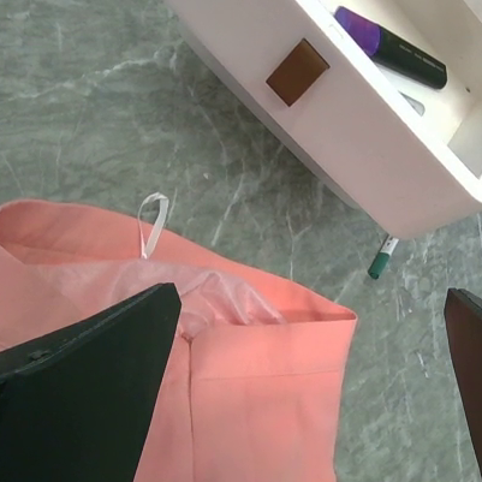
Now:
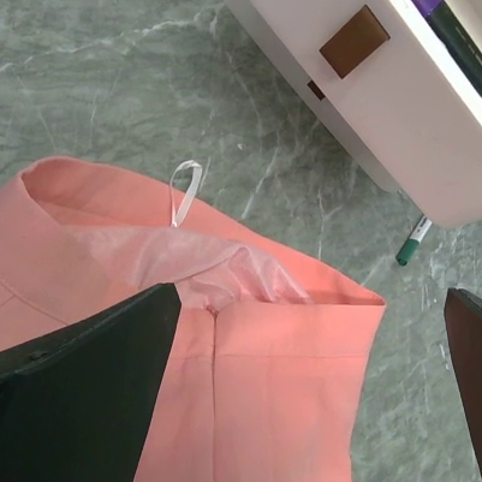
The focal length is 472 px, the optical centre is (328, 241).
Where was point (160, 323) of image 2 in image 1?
on the gripper
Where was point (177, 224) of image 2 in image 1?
[147, 255]
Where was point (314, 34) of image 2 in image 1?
[259, 66]
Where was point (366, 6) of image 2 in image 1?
[304, 39]
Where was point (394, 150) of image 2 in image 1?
[347, 170]
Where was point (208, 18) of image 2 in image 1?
[167, 55]
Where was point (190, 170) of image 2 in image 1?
[157, 202]
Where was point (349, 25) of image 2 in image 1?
[290, 58]
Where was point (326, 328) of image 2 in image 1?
[299, 346]
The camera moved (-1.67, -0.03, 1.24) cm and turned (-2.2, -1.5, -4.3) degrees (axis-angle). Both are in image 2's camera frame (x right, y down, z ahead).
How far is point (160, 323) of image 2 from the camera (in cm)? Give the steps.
Match in image 1: it moves with the camera, so can't triangulate
Estimated depth ≈ 13.5 cm
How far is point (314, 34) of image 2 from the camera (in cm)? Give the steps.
Match in image 1: (259, 66)
Lens distortion: small
With the camera's turn undone = (259, 66) rotated by (2.2, 1.5, 4.3) degrees = (285, 41)
Disparity in x = 285 - 314 = -29 px
Pixels from centre = 285 - 328 = -43 px
Depth = (focal length · move right - pixels from centre · move ahead) / disparity = (472 · (-1.67) - (-43) · 1.24) / (-29) = (-788.24 - (-53.32)) / (-29) = -734.92 / (-29) = 25.3 cm
